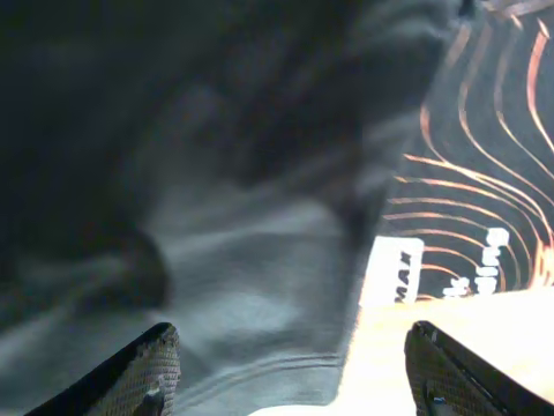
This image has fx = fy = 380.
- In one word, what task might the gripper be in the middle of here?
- Folding
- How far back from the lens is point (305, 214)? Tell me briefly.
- Point (305, 214) is at a depth of 119 millimeters.
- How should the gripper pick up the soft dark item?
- Pinch it gently by an edge
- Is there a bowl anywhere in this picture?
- No, there is no bowl in view.
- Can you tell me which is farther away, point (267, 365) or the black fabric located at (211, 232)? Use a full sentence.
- Between the black fabric located at (211, 232) and point (267, 365), the one that lies farther from the camera is point (267, 365).
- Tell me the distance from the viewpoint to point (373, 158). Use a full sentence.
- Relative to the camera, point (373, 158) sits at a depth of 120 millimeters.
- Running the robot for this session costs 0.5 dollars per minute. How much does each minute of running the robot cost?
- 0.5 dollars
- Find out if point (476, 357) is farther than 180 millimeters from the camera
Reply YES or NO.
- NO.
